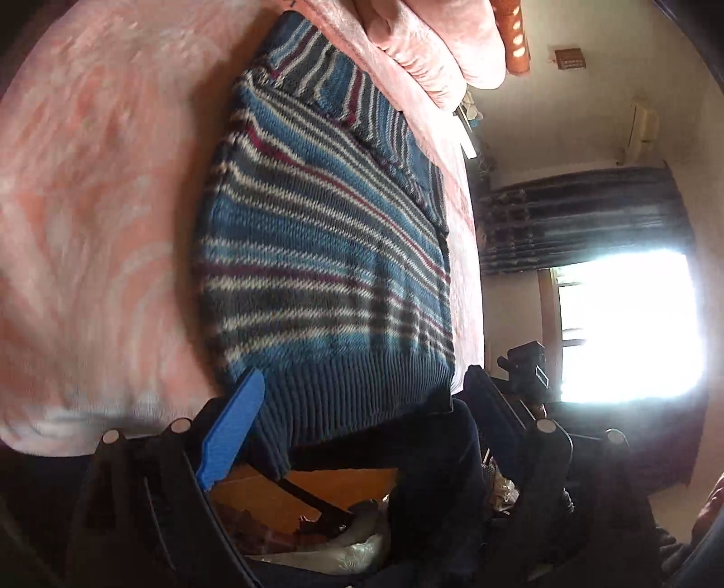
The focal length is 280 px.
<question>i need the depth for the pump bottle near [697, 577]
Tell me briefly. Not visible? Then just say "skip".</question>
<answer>skip</answer>
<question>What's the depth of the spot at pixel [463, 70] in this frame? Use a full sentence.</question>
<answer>The spot at pixel [463, 70] lies at roughly 2.2 feet from the camera.</answer>
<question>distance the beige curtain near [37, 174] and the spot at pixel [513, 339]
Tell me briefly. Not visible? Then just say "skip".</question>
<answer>skip</answer>
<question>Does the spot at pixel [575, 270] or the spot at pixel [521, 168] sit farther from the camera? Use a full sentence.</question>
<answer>Of the two, the spot at pixel [575, 270] and the spot at pixel [521, 168], the farther is the spot at pixel [521, 168].</answer>
